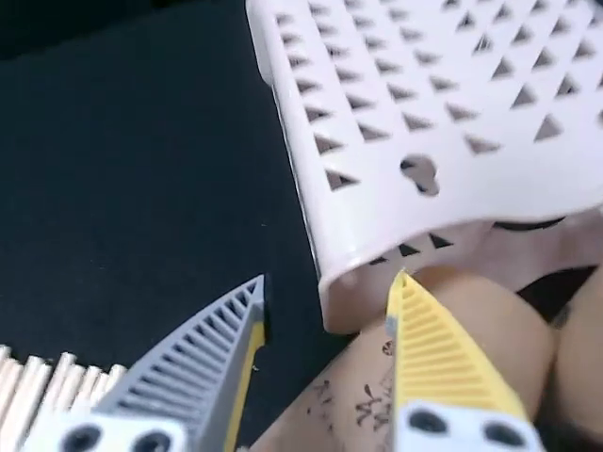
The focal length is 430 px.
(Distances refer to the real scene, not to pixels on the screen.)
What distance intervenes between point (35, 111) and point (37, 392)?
182mm

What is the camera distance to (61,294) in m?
0.211

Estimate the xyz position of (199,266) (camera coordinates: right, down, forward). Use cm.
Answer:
(-4.5, 2.3, 21.1)

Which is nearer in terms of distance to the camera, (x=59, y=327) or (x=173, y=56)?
(x=59, y=327)

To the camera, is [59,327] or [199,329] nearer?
[199,329]

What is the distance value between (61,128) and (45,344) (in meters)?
0.138

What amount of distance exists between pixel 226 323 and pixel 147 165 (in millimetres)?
164

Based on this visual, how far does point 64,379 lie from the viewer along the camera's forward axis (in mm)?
186

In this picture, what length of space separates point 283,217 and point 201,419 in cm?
14.7

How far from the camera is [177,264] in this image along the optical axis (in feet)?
0.700

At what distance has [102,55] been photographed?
0.302 m

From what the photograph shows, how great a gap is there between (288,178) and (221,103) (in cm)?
7.4

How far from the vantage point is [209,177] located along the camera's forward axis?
0.782 feet

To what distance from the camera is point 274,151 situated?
24.3cm

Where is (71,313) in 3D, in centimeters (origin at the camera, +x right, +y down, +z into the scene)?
(-10.5, 4.5, 20.6)

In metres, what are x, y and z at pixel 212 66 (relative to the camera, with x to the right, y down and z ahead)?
(-0.052, -0.102, 0.284)

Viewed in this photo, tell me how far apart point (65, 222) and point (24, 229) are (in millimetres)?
23

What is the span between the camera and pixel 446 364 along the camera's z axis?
9.4 centimetres

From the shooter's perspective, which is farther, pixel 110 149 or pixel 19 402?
pixel 110 149

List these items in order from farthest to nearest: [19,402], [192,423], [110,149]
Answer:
[110,149] > [19,402] > [192,423]

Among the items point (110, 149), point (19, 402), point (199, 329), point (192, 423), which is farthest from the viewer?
point (110, 149)

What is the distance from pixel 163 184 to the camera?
9.43 inches

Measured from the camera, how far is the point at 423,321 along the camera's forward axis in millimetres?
110
